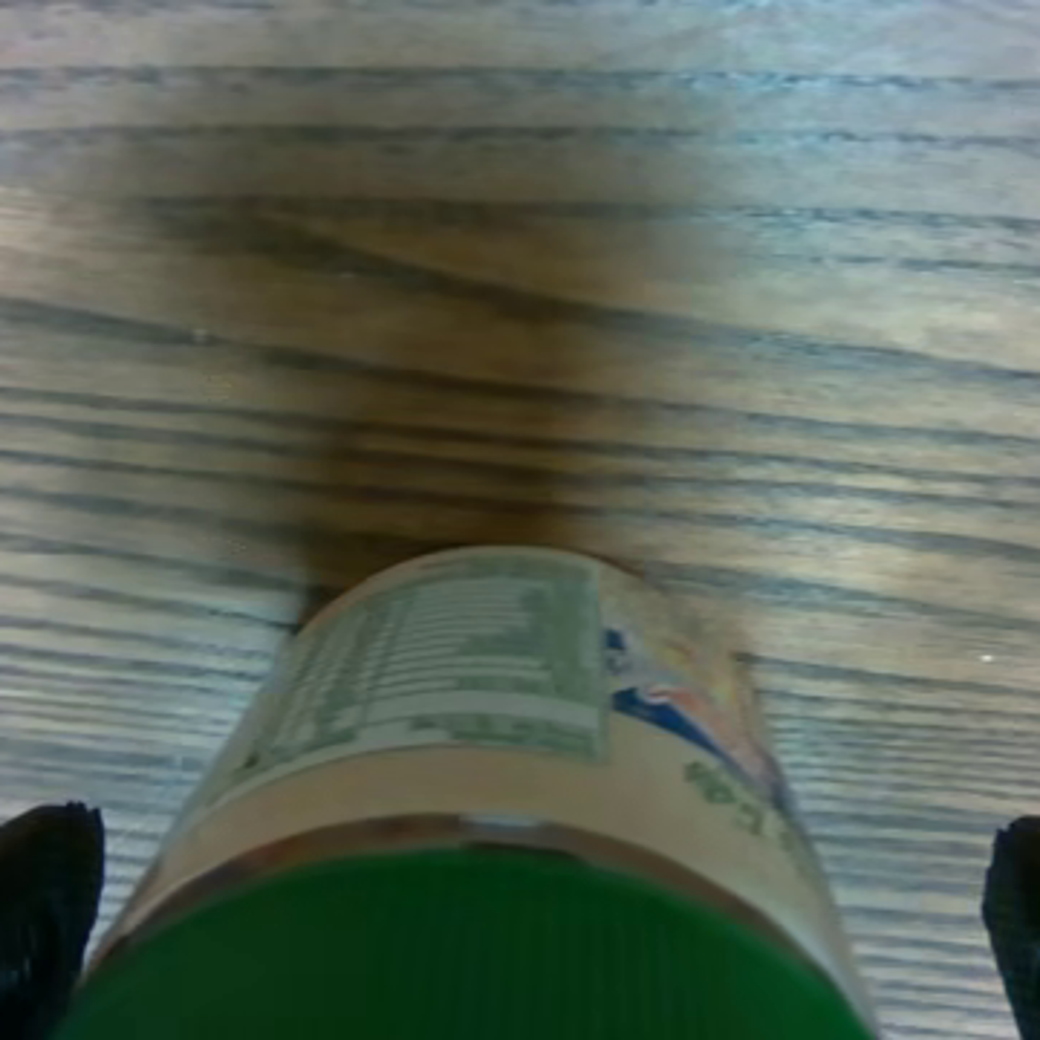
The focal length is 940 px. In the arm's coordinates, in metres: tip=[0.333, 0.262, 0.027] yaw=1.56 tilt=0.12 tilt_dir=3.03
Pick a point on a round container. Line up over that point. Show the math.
Round container: pixel (483, 853)
Going straight down, the gripper lands at: (540, 702)
Gap right in the picture ≈ -0.004 m
Gap up in the picture ≈ 0.021 m (measured in the arm's xy plane; from this camera angle, the point appears below the landing spot)
Picture right, in the arm's axes = (cos(yaw), sin(yaw)) = (cos(1.56), sin(1.56)) = (0.011, 1.000)
Picture up, in the arm's axes = (-sin(yaw), cos(yaw)) = (-1.000, 0.011)
Move = gap right * picture right + gap up * picture up = -0.004 * (0.011, 1.000) + 0.021 * (-1.000, 0.011) = (-0.021, -0.004) m
Goal = tip + move = (0.333, 0.262) + (-0.021, -0.004) = (0.312, 0.258) m
Distance to move = sqrt((-0.021)^2 + (-0.004)^2) = 0.021 m
Lined up already (within 0.02 m)? 0.021 >= 0.02, so no
